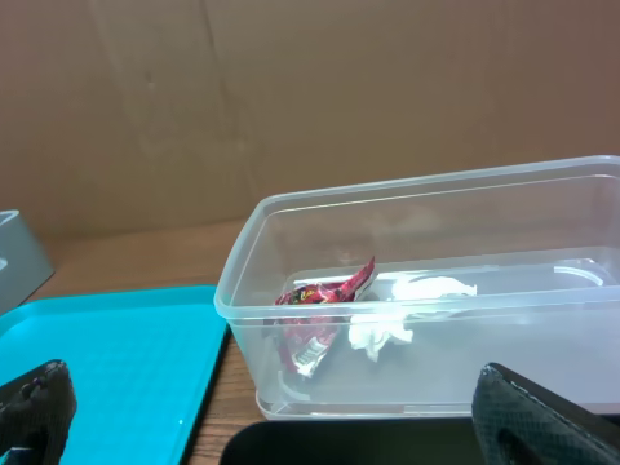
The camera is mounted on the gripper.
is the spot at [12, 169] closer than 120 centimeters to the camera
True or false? True
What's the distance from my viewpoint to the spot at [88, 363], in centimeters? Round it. Around 39 centimeters
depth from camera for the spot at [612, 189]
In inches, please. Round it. Around 15 inches
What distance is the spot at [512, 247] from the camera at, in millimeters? Around 427 millimeters
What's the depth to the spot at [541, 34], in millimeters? Around 516 millimeters
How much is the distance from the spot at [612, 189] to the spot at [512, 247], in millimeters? Around 93 millimeters
